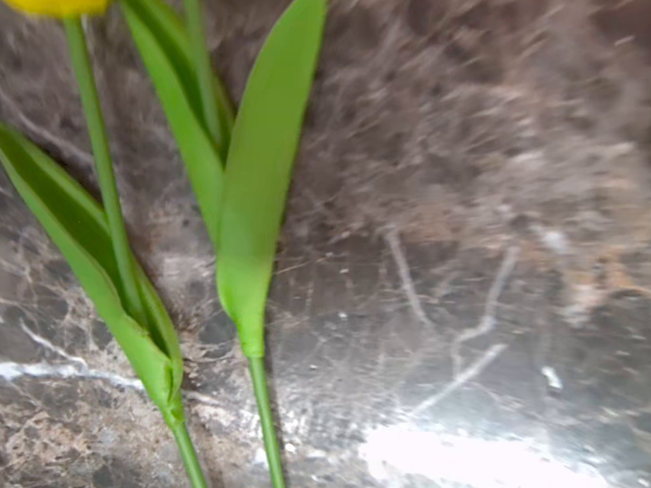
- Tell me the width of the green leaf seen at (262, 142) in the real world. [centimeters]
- About 1.9 cm.
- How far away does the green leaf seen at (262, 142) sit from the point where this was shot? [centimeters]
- About 13.4 cm.
